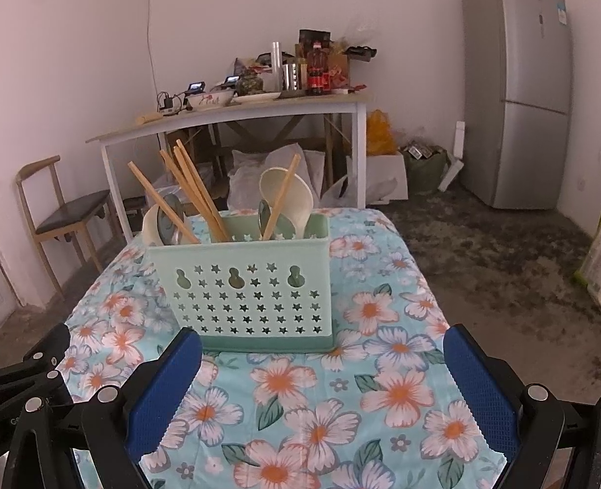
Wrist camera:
nearer the camera, the surface at (292,449) or the surface at (435,200): surface at (292,449)
real distance the surface at (332,182) to the surface at (435,200) (feet): 2.5
closer to viewer the surface at (280,317) vs the surface at (332,182): surface at (280,317)
farther item, the surface at (563,262) vs the surface at (291,33): surface at (291,33)
distance between the surface at (563,262) and the surface at (291,33) (feet): 7.4
dist the surface at (405,131) to the surface at (292,449) (feet): 7.2
